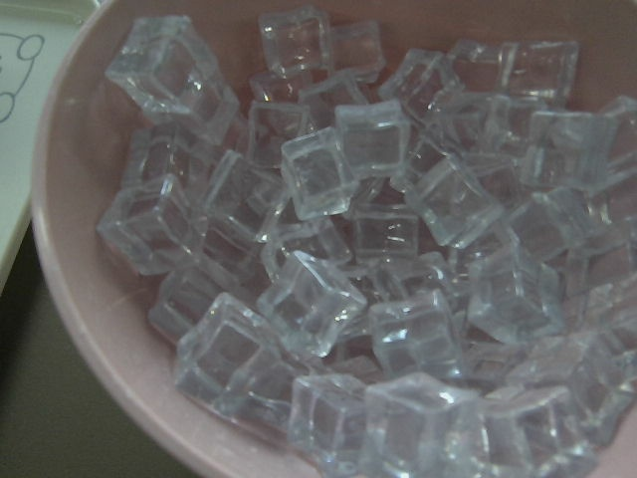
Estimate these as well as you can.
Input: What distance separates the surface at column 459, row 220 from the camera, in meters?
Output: 0.171 meters
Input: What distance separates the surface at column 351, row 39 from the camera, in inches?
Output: 7.7 inches
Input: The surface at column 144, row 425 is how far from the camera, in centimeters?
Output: 9.3 centimeters
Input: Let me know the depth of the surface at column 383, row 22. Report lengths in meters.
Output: 0.196 meters
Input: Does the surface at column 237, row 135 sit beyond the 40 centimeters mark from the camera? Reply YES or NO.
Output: NO
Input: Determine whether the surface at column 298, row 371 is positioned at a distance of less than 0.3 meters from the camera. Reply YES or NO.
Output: YES
